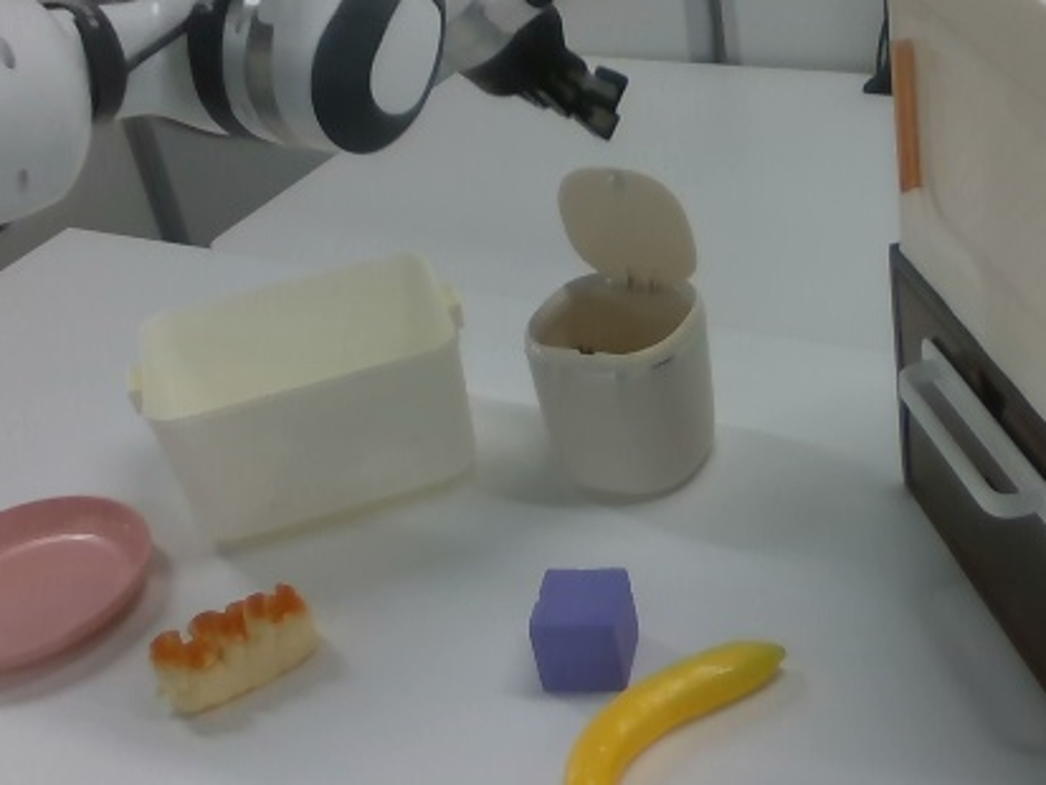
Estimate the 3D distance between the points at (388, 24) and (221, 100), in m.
0.111
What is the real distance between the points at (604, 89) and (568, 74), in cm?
2.6
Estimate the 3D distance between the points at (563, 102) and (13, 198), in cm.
45.5
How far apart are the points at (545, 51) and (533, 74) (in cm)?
1.7
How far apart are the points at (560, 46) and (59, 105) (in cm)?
39.8
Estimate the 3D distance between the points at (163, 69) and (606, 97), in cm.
28.8
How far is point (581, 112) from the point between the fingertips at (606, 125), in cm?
5.7
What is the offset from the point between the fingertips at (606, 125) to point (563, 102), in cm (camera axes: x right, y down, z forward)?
-2.6, -0.1, -7.8
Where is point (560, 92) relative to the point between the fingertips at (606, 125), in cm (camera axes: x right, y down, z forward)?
-2.7, -0.6, -8.9
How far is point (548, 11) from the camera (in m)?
0.986
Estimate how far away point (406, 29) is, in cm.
84.2
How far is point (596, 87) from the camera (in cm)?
102.1
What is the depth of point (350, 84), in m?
0.827
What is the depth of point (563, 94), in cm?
104.5
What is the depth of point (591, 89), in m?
1.026
